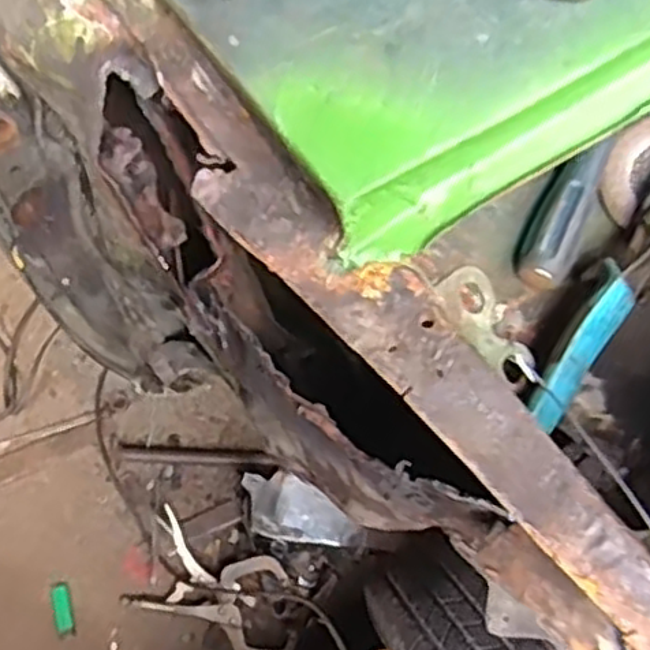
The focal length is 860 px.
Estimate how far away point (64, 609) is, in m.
1.28
